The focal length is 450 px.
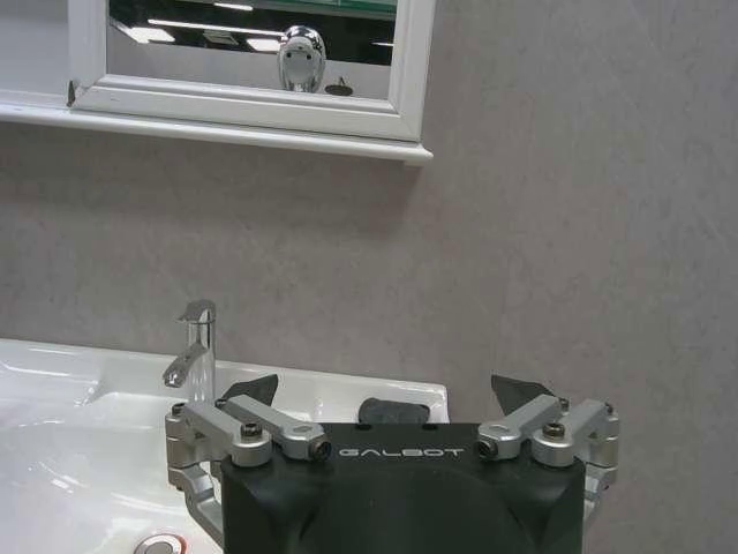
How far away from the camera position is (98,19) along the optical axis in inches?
23.15

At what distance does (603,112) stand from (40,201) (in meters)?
0.894

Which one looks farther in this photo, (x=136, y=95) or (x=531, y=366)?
(x=531, y=366)

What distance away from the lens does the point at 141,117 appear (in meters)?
0.602

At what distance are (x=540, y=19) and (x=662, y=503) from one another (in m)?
0.814

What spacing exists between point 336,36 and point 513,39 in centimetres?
25.5

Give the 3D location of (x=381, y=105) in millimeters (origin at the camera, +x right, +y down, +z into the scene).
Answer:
(23, -221, 573)

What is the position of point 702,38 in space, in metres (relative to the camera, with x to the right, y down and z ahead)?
(0.473, -0.335, 0.624)

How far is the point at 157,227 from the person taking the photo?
73.6cm

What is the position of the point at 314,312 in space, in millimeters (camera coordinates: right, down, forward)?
(-80, 55, 748)

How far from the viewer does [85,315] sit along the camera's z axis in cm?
77.1

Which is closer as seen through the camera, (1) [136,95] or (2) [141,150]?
(1) [136,95]

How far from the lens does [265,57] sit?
0.623 metres

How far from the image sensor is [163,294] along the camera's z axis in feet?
2.485

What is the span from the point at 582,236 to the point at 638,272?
0.107m

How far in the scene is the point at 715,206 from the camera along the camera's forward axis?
0.668 m

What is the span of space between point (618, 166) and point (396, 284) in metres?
0.377

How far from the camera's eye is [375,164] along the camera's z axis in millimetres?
689

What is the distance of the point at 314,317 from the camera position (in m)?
0.750

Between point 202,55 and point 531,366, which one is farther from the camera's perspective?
point 531,366

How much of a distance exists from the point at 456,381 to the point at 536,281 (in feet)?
0.692
